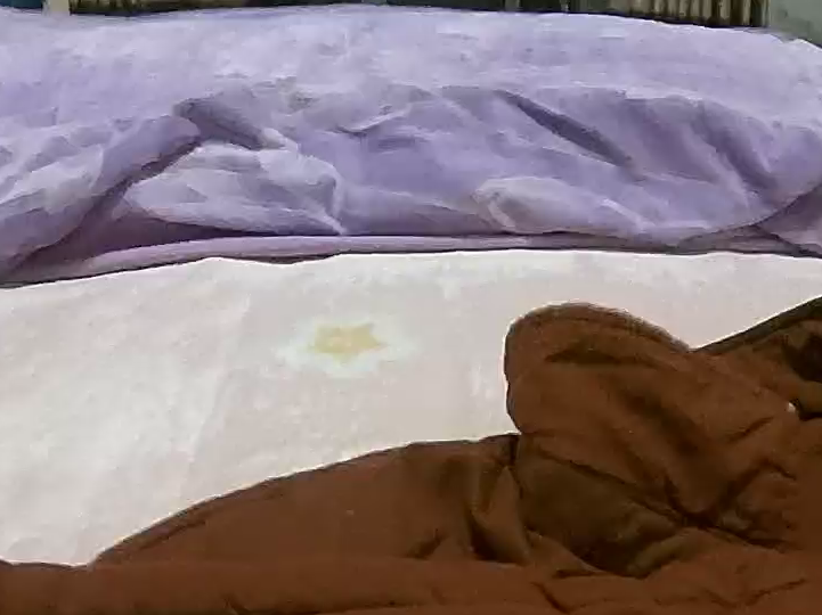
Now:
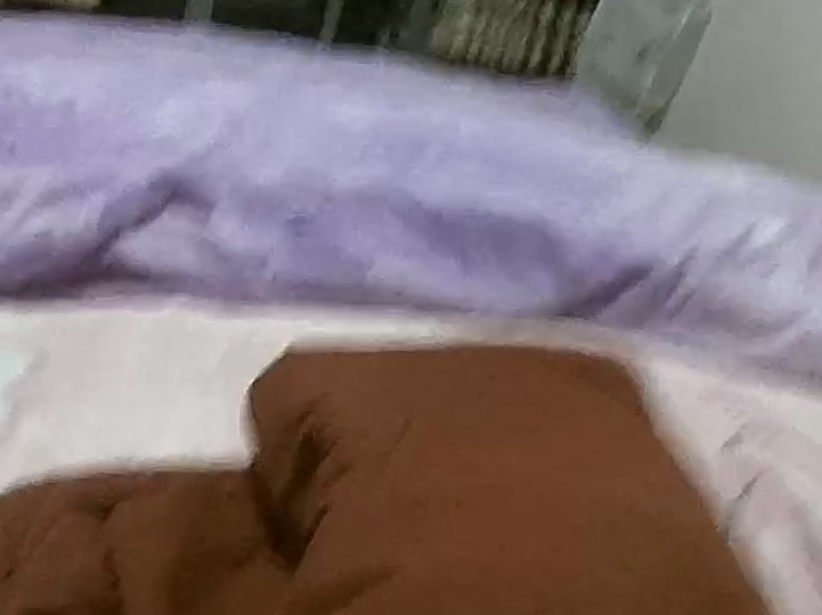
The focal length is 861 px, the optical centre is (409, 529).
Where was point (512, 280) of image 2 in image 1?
[679, 190]
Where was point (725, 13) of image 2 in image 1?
out of view
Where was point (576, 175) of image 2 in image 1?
[761, 71]
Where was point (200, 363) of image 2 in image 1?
[202, 329]
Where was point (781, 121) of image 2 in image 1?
out of view
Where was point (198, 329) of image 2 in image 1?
[223, 287]
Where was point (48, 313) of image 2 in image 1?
[33, 290]
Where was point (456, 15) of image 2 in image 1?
out of view
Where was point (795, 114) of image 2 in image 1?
out of view
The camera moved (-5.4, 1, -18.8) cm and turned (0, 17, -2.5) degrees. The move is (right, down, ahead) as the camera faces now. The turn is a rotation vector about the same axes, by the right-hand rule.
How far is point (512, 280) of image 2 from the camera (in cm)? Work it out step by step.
Same point in image 1: (679, 190)
Lens distortion: too large to triangulate
Estimated depth ≈ 64.8 cm
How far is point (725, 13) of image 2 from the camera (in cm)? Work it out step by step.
Same point in image 1: out of view, so can't triangulate
Estimated depth ≈ 204.8 cm
